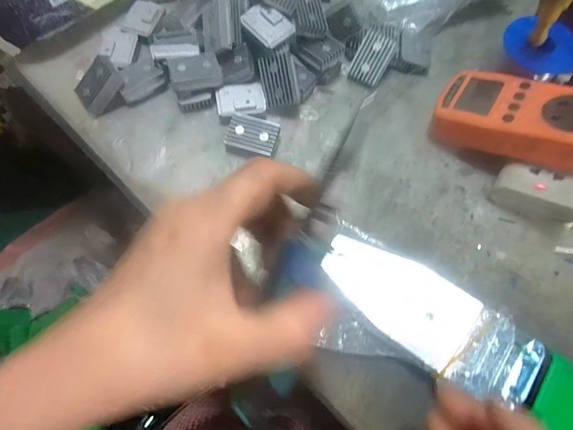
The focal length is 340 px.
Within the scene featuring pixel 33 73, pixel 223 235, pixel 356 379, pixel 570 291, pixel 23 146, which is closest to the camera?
pixel 223 235

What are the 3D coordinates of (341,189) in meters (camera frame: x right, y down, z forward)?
(0.050, -0.023, 0.306)

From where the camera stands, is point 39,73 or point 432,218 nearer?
point 432,218

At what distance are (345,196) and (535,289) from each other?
173 mm

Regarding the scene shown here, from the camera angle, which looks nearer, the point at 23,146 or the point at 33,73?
the point at 33,73

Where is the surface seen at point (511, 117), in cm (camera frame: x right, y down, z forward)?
(18.3, -7.9, 27.7)

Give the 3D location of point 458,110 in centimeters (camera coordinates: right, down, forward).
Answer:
(15.1, -9.2, 29.8)

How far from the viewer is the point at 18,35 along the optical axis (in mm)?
322

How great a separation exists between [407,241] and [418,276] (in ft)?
0.13

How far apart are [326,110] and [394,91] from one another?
0.247 ft

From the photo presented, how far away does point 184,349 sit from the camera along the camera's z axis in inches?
4.96

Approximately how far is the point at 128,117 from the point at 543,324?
1.321 feet

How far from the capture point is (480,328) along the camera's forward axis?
238mm

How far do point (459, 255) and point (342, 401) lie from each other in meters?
0.15

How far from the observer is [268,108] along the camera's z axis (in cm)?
32.5

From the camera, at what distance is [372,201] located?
0.30 meters

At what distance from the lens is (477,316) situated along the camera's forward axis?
0.24 metres

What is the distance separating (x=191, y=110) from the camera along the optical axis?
331 millimetres

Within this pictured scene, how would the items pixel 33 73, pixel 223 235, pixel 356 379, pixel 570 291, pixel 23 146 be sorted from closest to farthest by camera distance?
pixel 223 235 → pixel 356 379 → pixel 570 291 → pixel 33 73 → pixel 23 146

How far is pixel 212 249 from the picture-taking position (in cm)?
13.3

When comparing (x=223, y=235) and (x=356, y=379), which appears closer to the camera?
(x=223, y=235)

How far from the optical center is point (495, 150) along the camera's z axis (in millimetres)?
291

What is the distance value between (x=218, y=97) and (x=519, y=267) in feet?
1.01
